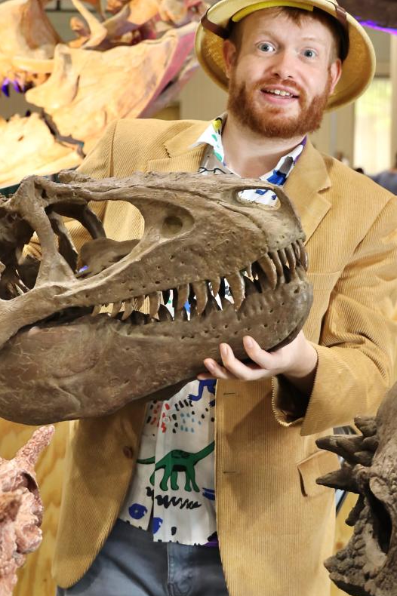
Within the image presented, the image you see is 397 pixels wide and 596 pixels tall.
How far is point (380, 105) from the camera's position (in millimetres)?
17169

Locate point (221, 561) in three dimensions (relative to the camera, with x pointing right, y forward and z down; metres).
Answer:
(0.05, 2.13, 0.52)

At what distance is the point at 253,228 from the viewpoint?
5.01 ft

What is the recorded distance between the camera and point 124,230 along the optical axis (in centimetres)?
209

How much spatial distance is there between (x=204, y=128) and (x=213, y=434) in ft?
2.17

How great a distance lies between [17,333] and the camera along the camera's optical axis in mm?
1578

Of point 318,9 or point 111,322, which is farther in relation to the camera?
point 318,9

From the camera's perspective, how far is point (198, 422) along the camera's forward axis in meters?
2.15

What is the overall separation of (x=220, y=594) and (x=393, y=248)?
78cm

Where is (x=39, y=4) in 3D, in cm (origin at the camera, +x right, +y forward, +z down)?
(-69, 443, -128)

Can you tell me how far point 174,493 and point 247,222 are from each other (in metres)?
0.81

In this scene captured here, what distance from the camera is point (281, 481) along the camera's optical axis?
2.14m

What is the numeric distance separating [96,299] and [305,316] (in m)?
0.33

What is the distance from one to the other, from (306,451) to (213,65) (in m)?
0.89

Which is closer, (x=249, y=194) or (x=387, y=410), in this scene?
(x=387, y=410)

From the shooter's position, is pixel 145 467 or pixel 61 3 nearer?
pixel 145 467

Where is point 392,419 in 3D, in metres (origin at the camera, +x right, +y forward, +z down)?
(0.28, 1.51, 0.17)

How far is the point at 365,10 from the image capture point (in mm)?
3367

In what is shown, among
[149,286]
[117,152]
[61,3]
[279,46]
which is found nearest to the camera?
[149,286]

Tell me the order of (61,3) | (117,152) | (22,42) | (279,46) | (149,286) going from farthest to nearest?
(61,3)
(22,42)
(117,152)
(279,46)
(149,286)

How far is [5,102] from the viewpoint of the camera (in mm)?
4929

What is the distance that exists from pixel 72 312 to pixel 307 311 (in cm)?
37

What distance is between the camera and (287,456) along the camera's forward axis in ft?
7.02
